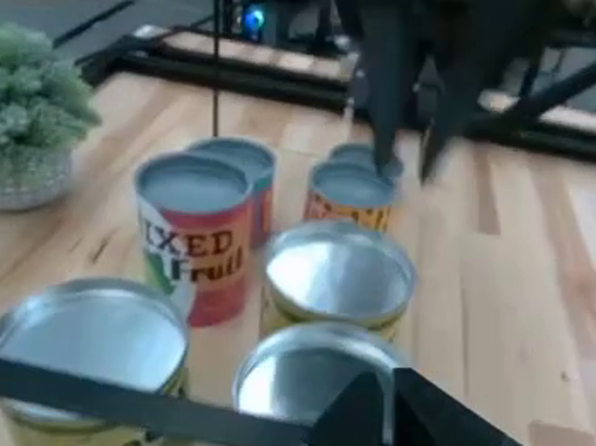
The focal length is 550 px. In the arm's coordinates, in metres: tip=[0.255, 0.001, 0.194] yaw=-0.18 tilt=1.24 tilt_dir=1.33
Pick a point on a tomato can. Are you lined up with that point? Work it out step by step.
Tomato can: pixel (310, 360)
Going straight down, the gripper lands: below the picture
Error right in the picture ≈ -0.007 m
Error up in the picture ≈ 0.074 m
Picture right, in the arm's axes = (cos(yaw), sin(yaw)) = (cos(-0.18), sin(-0.18)) = (0.984, -0.179)
Picture up, in the arm's axes = (-sin(yaw), cos(yaw)) = (0.179, 0.984)
Move = error right · picture right + error up · picture up = -0.007 · (0.984, -0.179) + 0.074 · (0.179, 0.984) = (0.006, 0.074) m
Target = tip + move = (0.255, 0.001) + (0.006, 0.074) = (0.261, 0.075) m
Distance to move = √(0.006² + 0.074²) = 0.074 m
Lined up (within 0.02 m)? 0.074 ≥ 0.02, so no
